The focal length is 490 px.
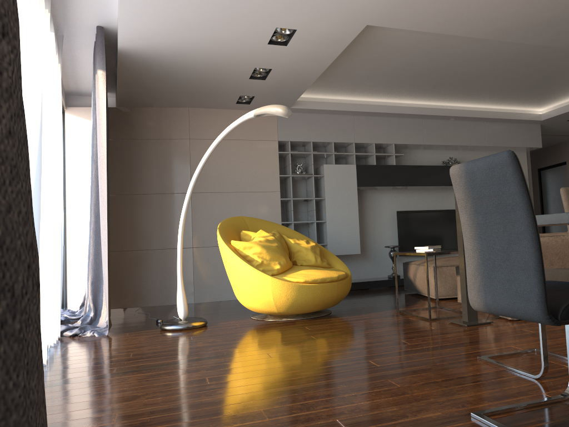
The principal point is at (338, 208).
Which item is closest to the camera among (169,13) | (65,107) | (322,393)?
(322,393)

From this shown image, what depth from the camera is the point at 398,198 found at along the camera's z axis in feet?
25.2

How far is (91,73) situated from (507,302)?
211 inches

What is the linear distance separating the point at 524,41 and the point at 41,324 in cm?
455

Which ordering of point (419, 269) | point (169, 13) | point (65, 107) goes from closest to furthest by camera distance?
point (169, 13) < point (419, 269) < point (65, 107)

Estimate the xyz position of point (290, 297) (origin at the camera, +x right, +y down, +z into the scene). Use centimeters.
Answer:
(-40, 75, 416)

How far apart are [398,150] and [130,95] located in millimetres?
3969

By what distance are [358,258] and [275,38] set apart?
12.7 feet

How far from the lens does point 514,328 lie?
3541mm

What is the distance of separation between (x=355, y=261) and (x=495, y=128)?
317 cm

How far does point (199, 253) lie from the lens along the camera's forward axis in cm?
620

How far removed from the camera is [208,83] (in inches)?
213

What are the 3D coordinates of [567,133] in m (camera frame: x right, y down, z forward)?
(4.31, -1.41, 9.22)

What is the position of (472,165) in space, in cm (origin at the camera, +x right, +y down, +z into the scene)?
(48, -15, 175)

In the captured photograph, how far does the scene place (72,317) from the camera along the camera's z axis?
504 cm

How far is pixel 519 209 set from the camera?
1583 millimetres

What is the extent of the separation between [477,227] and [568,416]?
79 cm

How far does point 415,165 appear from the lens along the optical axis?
24.2ft

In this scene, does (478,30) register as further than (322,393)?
Yes

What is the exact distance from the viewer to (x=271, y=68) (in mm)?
5029

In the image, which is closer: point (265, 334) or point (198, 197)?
point (265, 334)

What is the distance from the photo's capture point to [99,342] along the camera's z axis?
3.81 m
